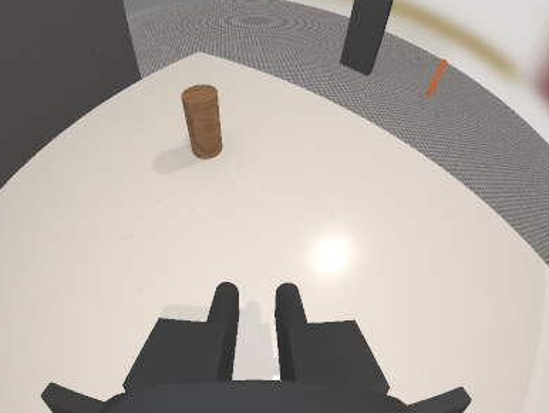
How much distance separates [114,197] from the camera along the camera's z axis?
0.693 ft

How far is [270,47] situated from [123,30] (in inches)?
83.88

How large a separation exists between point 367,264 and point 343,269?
0.075 ft

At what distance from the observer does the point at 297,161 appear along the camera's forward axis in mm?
252

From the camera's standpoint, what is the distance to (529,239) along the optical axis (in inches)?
48.54

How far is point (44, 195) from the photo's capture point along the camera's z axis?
0.670ft

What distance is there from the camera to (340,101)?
5.675 ft

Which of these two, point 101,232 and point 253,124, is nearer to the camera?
point 101,232

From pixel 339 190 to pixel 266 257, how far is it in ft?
0.318

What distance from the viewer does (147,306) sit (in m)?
0.162

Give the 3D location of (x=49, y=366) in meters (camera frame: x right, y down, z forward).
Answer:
(-0.181, 0.128, 0.117)

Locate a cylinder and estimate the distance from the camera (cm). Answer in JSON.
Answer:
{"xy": [202, 120], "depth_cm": 20.4}

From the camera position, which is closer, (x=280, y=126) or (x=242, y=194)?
(x=242, y=194)

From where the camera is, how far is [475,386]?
13.6cm

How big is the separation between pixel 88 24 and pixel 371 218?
0.689 metres

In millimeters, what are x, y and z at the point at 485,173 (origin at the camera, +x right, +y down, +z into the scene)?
(1686, -288, 1537)

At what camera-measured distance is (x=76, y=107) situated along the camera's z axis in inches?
18.68
